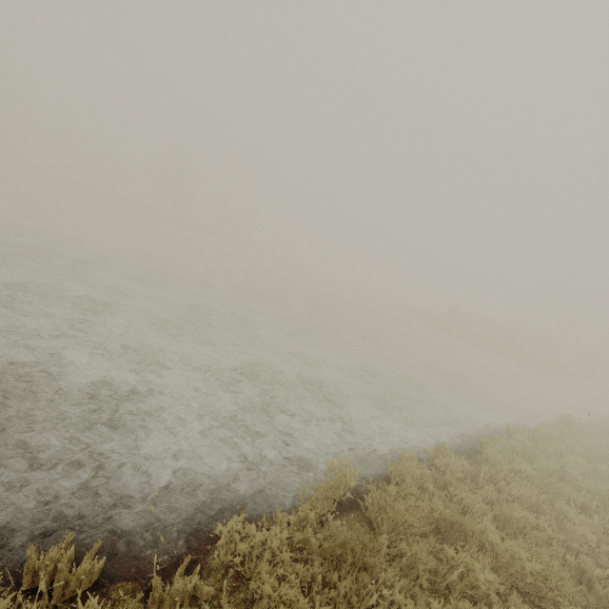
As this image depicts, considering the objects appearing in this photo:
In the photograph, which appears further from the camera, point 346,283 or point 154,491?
point 346,283

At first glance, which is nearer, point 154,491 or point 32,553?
point 32,553

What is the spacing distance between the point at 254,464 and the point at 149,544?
2.00m

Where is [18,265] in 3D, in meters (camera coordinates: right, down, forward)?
(-9.65, -1.30, 10.28)

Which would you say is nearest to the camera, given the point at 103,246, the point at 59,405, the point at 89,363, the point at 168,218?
the point at 59,405

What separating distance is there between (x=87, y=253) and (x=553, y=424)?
21149mm

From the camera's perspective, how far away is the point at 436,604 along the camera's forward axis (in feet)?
11.6

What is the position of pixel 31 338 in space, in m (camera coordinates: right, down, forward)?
(-5.93, 0.74, 6.63)

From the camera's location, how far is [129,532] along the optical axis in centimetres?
355

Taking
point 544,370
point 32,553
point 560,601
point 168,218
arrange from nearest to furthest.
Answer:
point 32,553 → point 560,601 → point 544,370 → point 168,218

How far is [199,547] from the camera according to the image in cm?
359

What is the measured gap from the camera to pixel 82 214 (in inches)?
1074

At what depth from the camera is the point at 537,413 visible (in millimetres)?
13969

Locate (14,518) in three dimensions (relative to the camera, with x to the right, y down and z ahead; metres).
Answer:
(-3.17, 2.34, 3.33)

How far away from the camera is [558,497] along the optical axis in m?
6.31

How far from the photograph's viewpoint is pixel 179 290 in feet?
45.5

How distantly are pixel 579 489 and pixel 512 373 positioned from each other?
54.7 ft

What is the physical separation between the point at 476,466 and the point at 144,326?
31.8ft

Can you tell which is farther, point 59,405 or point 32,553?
point 59,405

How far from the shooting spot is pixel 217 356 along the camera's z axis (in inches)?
348

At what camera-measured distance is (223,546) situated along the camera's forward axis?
3.49m
